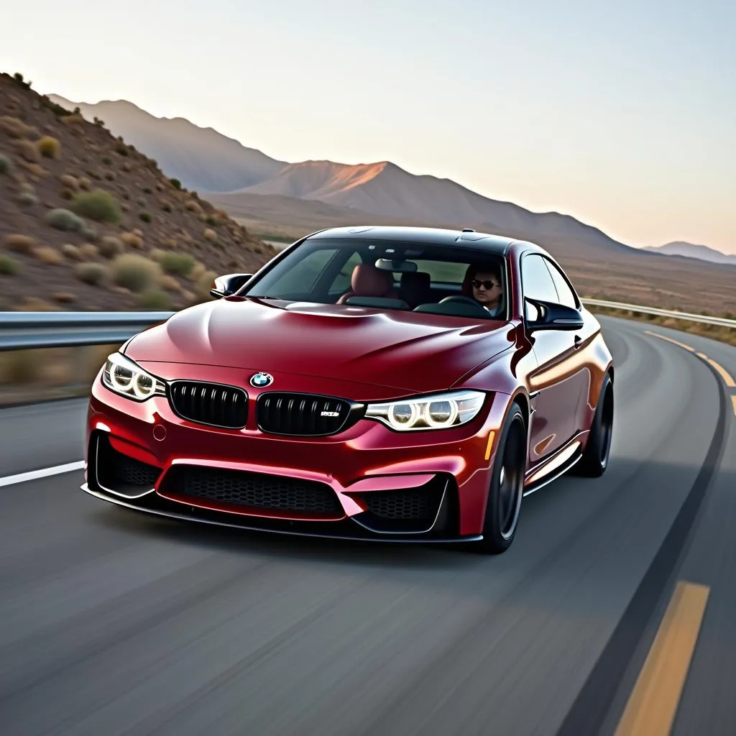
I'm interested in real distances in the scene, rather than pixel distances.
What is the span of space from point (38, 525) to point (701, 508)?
411 cm

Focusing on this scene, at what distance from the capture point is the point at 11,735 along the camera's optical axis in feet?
10.5

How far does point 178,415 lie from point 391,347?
1011mm

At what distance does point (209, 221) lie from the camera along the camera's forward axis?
1639 inches

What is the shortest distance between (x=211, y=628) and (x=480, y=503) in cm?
147

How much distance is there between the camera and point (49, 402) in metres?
9.70

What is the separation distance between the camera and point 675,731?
3.77 meters

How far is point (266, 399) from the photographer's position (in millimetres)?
5066

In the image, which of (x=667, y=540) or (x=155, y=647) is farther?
(x=667, y=540)

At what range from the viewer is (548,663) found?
429cm

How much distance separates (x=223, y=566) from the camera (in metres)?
5.07

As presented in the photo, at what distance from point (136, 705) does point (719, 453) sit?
742cm

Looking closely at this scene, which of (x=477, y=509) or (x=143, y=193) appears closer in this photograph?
(x=477, y=509)

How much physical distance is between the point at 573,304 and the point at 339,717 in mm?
5172

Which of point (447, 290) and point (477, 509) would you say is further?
point (447, 290)

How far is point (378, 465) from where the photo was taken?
502cm

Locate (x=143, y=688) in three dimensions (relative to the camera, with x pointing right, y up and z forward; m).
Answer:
(-0.67, -0.95, 3.62)

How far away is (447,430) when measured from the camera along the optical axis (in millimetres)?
5152

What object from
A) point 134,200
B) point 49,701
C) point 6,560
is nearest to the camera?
point 49,701

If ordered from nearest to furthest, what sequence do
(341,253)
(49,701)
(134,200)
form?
(49,701) < (341,253) < (134,200)

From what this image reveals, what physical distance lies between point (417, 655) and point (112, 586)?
1261mm

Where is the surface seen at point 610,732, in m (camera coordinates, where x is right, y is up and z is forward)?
(0.73, -1.10, 3.69)

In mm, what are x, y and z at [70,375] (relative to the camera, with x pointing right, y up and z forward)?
(-2889, -73, 11828)
